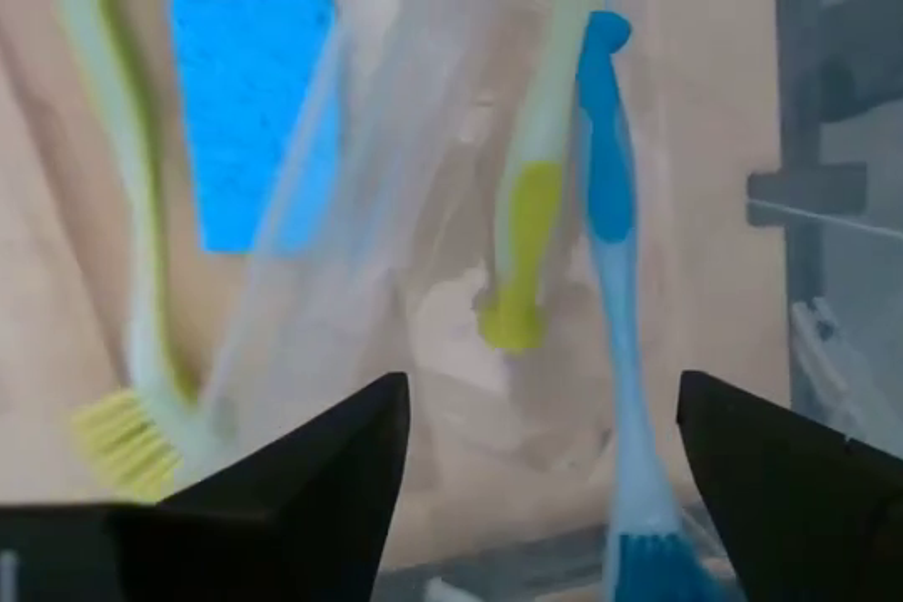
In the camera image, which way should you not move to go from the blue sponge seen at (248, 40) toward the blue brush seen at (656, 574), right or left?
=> Left
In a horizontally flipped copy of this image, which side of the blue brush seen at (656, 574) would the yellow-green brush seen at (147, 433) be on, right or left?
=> Right
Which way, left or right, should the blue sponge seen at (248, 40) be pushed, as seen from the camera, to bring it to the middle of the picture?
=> Right
